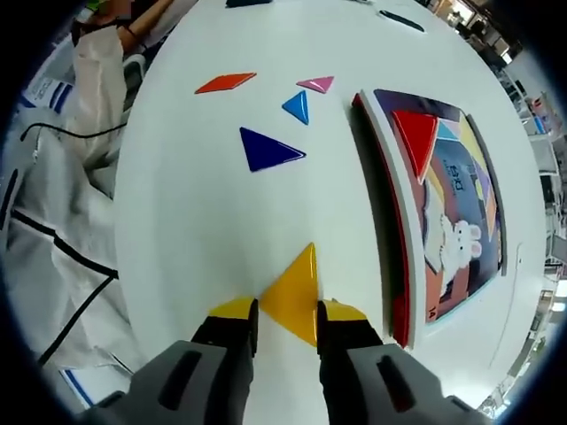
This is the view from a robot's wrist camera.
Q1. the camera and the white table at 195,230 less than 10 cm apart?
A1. no

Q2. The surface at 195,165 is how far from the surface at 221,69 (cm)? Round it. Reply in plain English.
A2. Approximately 12 cm.

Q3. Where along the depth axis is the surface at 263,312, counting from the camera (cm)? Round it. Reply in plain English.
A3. The camera is 12 cm from the surface at 263,312.

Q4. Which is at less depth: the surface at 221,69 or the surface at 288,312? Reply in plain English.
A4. It's the surface at 288,312.

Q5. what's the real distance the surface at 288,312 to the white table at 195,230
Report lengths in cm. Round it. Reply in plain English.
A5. Approximately 9 cm.

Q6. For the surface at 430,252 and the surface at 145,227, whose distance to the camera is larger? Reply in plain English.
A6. The surface at 145,227 is further away.

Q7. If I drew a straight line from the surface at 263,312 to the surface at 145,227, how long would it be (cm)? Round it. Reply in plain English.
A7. I get 12 cm.

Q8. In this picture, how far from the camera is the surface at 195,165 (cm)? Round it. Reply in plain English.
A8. Somewhere near 14 cm.

